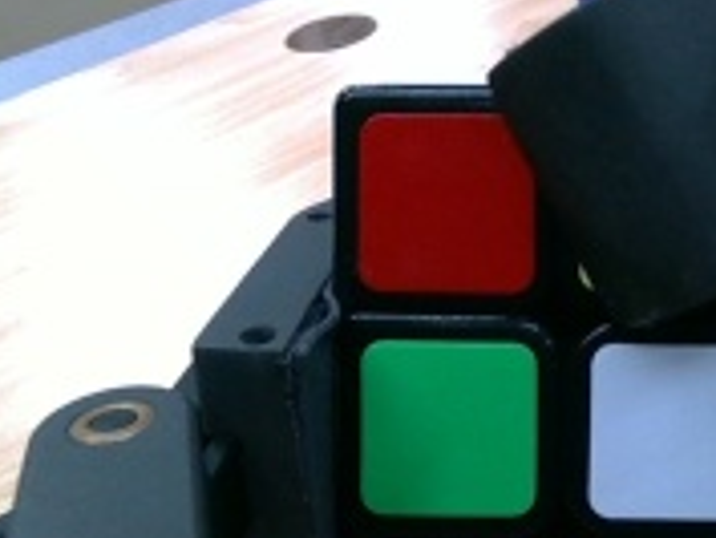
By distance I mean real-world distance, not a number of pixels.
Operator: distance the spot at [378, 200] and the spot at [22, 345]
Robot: 253 millimetres
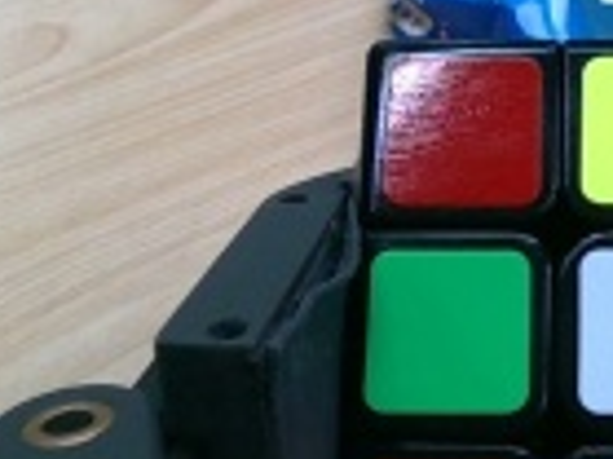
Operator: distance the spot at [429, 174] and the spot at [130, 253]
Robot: 164 millimetres
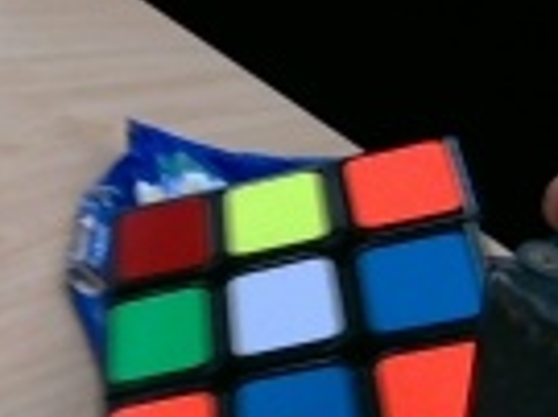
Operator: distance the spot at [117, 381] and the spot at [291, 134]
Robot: 415 millimetres
